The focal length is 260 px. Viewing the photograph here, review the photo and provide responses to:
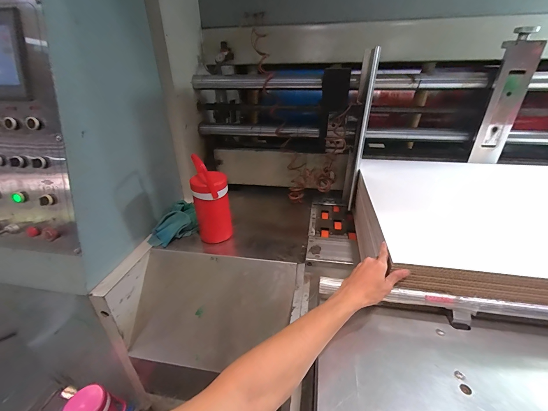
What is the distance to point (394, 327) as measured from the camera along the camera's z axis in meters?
0.492

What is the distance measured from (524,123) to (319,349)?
117.3 cm

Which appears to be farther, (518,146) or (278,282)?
(518,146)

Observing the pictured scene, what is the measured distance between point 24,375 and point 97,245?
147.7cm

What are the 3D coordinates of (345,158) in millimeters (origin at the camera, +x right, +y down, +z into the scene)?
(306, -202, 1121)

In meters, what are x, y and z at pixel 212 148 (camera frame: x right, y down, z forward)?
(-0.308, -0.285, 1.310)

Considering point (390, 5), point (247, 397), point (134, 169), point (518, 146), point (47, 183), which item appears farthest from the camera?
point (390, 5)

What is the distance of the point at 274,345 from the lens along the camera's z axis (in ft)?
1.073

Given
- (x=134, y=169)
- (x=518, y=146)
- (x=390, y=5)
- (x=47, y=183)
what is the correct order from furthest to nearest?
(x=390, y=5) > (x=518, y=146) > (x=134, y=169) > (x=47, y=183)

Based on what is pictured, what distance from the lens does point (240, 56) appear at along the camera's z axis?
1.123 meters

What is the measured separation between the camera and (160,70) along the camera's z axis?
3.030 ft

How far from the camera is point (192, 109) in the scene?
1.073 metres

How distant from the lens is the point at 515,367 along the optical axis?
17.09 inches

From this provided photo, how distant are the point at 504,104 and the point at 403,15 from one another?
67.8cm

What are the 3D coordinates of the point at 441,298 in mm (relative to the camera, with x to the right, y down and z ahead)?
(312, 173, 487)

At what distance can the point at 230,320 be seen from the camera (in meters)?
0.803

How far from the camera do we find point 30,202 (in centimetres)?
67.8

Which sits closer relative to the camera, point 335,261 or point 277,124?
point 335,261

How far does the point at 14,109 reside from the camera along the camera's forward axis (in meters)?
0.633

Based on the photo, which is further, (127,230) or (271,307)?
(127,230)

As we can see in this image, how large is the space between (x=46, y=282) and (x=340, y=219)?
0.958m

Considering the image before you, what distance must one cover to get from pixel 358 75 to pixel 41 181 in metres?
1.037

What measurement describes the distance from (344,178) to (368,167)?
0.555 feet
